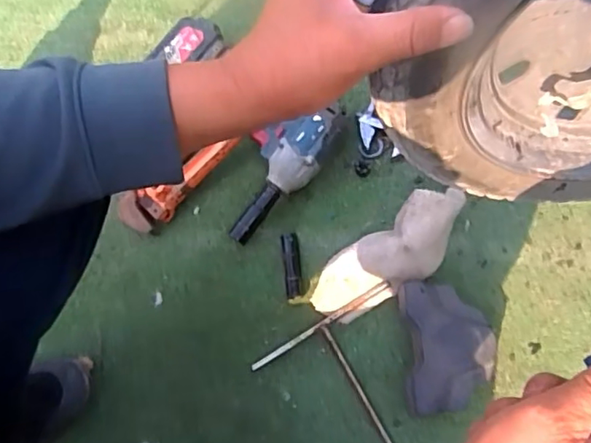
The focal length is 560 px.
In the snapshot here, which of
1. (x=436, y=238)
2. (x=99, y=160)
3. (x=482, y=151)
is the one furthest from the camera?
(x=436, y=238)

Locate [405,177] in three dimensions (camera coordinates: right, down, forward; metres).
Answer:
(0.140, -0.056, 0.708)

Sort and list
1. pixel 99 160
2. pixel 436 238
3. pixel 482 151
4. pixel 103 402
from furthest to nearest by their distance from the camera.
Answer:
pixel 103 402 → pixel 436 238 → pixel 482 151 → pixel 99 160

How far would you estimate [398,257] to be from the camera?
613mm

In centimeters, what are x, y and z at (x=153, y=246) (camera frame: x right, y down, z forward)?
(-17.8, 3.2, 71.5)

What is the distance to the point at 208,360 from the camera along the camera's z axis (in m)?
0.657

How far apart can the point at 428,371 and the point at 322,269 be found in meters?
0.170

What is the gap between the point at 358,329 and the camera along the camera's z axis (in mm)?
642

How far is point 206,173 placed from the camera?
0.709 metres

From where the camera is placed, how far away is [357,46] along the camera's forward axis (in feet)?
0.973

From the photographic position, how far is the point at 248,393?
0.631m

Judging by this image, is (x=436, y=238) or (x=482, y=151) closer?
(x=482, y=151)

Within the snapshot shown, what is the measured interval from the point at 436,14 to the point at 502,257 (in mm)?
429

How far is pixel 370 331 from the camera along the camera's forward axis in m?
0.642

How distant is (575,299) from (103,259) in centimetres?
57.0

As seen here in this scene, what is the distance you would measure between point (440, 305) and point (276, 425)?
0.222 metres

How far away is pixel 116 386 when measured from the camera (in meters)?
0.677

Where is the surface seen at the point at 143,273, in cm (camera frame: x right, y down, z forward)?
(-18.7, 6.4, 70.4)

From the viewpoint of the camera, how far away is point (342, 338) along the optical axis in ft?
2.097

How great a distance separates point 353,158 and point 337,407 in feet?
1.030

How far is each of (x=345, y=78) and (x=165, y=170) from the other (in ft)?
0.411

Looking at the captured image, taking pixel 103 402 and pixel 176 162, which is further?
pixel 103 402

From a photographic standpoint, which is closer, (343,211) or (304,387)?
(304,387)
